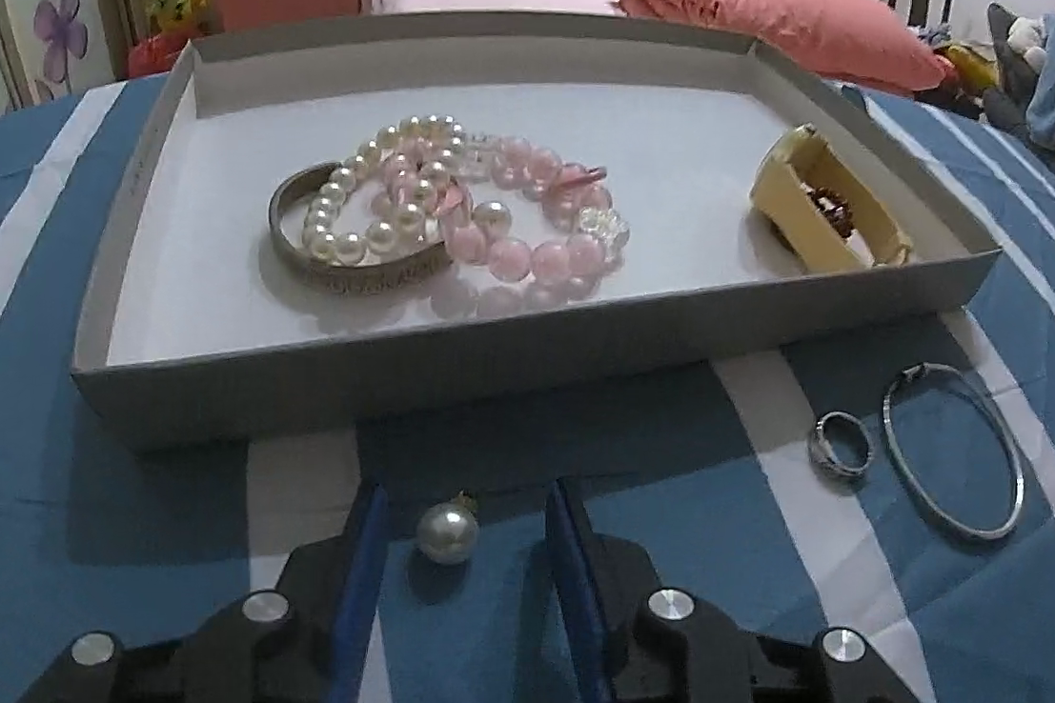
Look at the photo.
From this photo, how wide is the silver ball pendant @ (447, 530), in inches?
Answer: 0.5
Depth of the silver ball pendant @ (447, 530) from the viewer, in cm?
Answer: 11.7
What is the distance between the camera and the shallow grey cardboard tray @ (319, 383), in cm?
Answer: 12.5
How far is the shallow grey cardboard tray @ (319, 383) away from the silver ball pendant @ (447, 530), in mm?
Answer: 42
